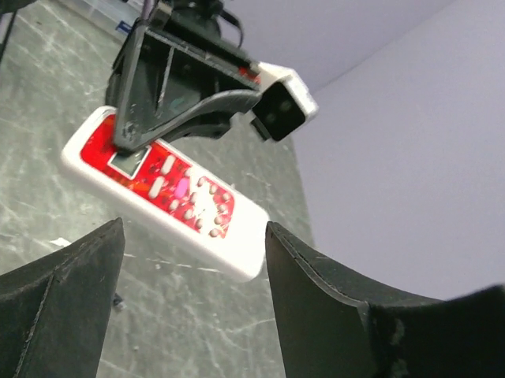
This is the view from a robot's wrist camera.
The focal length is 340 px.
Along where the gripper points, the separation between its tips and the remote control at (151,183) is 4.4 cm.
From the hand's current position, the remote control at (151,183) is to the left.
